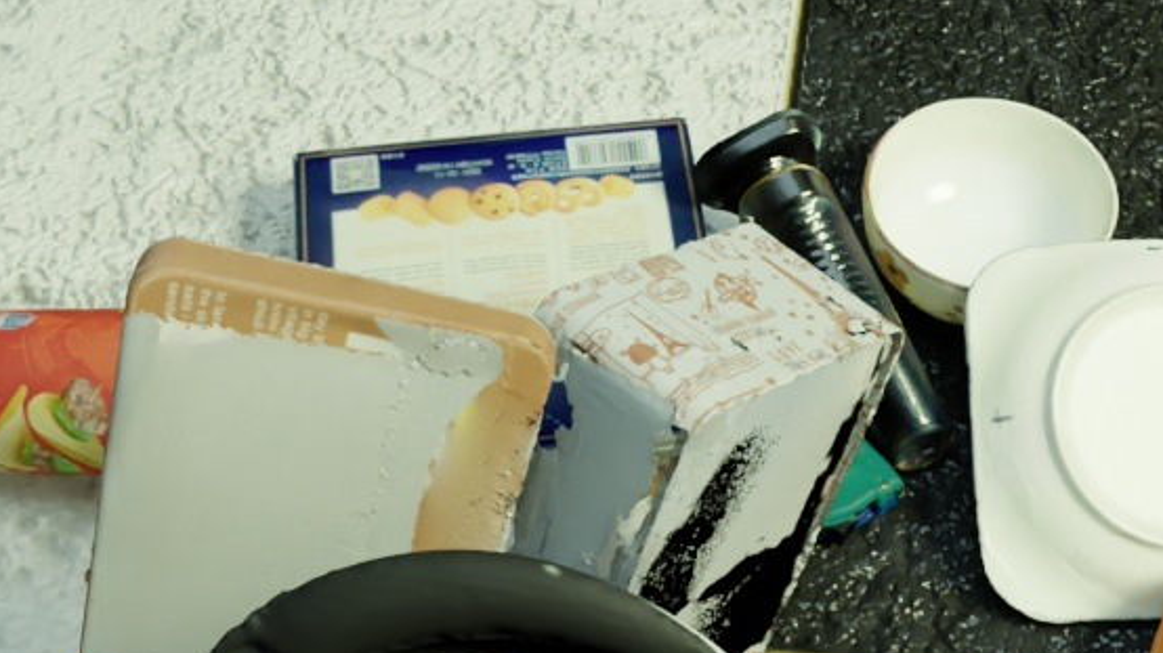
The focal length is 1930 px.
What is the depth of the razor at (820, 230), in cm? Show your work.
Edge pixels: (740, 129), (900, 472)
Real size across the line of sight ≈ 16.5 cm
Size in pixels = √((900 - 740)² + (472 - 129)²) = 378 px
Depth = focal length × real size / size in pixels = 1930 × 16.5 / 378 = 84.2 cm
